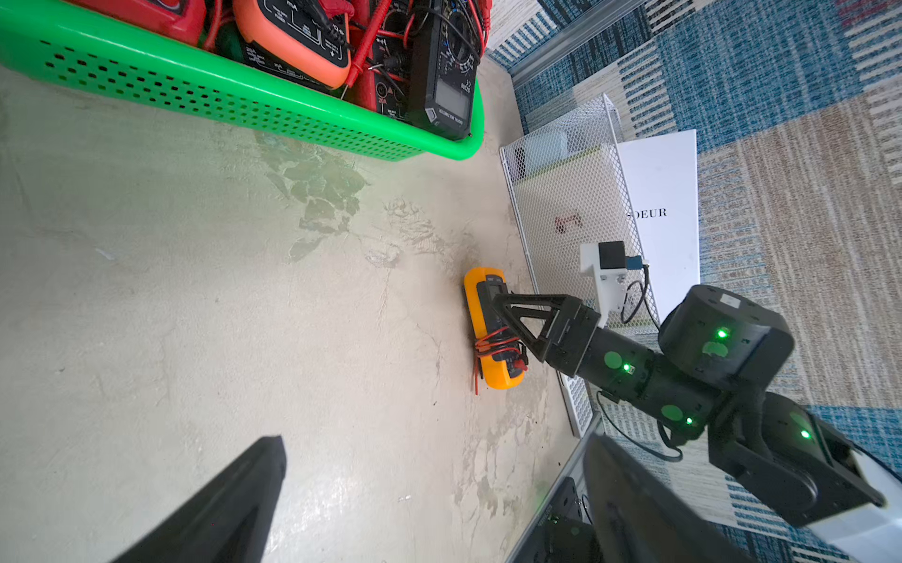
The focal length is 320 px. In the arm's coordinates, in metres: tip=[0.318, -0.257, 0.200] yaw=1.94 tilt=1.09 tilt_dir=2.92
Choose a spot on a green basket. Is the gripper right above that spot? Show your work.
Green basket: at (67, 45)
Going straight down, the gripper lands at: (241, 423)
Offset right in the image ≈ -0.113 m
Offset up in the image ≈ 0.132 m
Image right, in the arm's axes = (cos(yaw), sin(yaw)) = (cos(1.94), sin(1.94)) = (-0.361, 0.933)
Image up, in the arm's axes = (-sin(yaw), cos(yaw)) = (-0.933, -0.361)
Move = offset right × image right + offset up × image up = -0.113 × (-0.361, 0.933) + 0.132 × (-0.933, -0.361) = (-0.082, -0.153) m
Goal = tip + move = (0.318, -0.257) + (-0.082, -0.153) = (0.236, -0.410) m
Distance to move = √((-0.082)² + (-0.153)²) = 0.174 m
Lined up (within 0.02 m)? 0.174 ≥ 0.02, so no
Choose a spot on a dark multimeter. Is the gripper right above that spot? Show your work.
Dark multimeter: at (443, 65)
Going straight down, the gripper lands at: (241, 423)
Offset right in the image ≈ 0.059 m
Offset up in the image ≈ 0.250 m
Image right, in the arm's axes = (cos(yaw), sin(yaw)) = (cos(1.94), sin(1.94)) = (-0.361, 0.933)
Image up, in the arm's axes = (-sin(yaw), cos(yaw)) = (-0.933, -0.361)
Move = offset right × image right + offset up × image up = 0.059 × (-0.361, 0.933) + 0.250 × (-0.933, -0.361) = (-0.255, -0.035) m
Goal = tip + move = (0.318, -0.257) + (-0.255, -0.035) = (0.063, -0.292) m
Distance to move = √((-0.255)² + (-0.035)²) = 0.257 m
Lined up (within 0.02 m)? 0.257 ≥ 0.02, so no
